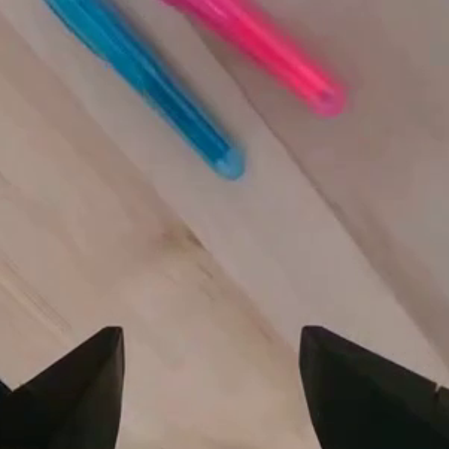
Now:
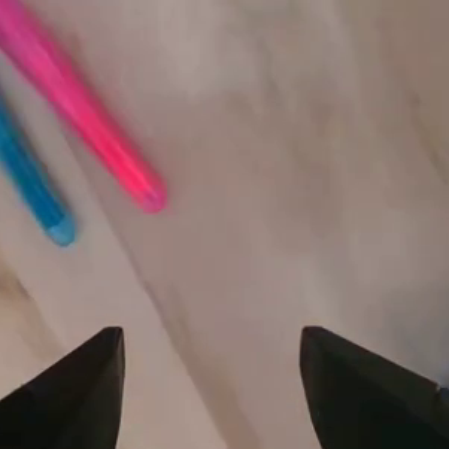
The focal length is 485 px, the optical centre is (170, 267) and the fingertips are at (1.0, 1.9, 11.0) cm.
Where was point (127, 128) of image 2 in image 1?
[290, 29]
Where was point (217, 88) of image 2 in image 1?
out of view
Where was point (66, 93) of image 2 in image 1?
[212, 0]
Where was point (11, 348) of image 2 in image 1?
[188, 301]
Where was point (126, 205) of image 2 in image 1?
[296, 116]
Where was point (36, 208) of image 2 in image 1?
[198, 142]
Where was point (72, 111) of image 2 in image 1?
[220, 17]
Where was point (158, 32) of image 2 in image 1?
out of view
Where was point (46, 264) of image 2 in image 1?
[215, 204]
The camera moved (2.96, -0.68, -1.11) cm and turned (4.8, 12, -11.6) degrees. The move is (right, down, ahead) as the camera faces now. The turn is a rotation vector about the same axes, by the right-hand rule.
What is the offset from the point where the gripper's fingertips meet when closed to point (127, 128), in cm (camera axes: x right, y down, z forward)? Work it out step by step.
Match in image 1: (290, 29)
Lens distortion: small
Corrected for the turn = (290, 29) rotated by (-4.8, -12, 11.6) degrees = (222, 102)
Parallax in x = 222 − 127 = 95 px
Pixels from centre = 222 − 170 = 52 px
Depth = (focal length × move right − pixels from centre × move ahead) ÷ parallax = (485 × 2.96 − 52 × (-1.11)) ÷ 95 = (1435.6 − (-57.72)) ÷ 95 = 1493.32 ÷ 95 = 15.7 cm
Right of the camera = (x − centre x) × depth ÷ focal length = (127 − 170) × 15.7 ÷ 485 = -1.4 cm
Down from the camera = (y − centre y) × depth ÷ focal length = (128 − 267) × 15.7 ÷ 485 = -4.5 cm
Offset = (right, down, depth) − fingertips = (-1.4, -4.5, 15.7) − (1.0, 1.9, 11.0) = (-2.4, -6.4, 4.7) cm
Between the fingers? no
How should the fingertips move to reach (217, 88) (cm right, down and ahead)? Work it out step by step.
Match in image 1: out of view, so can't triangulate
Depth by eye ≈ 14.8 cm
Right of the camera = (x − centre x) × depth ÷ focal length = (217 − 170) × 14.8 ÷ 485 = 1.4 cm
Down from the camera = (y − centre y) × depth ÷ focal length = (88 − 267) × 14.8 ÷ 485 = -5.5 cm
Offset = (right, down, depth) − fingertips = (1.4, -5.5, 14.8) − (1.0, 1.9, 11.0) = (0.4, -7.4, 3.8) cm
Between the fingers? no
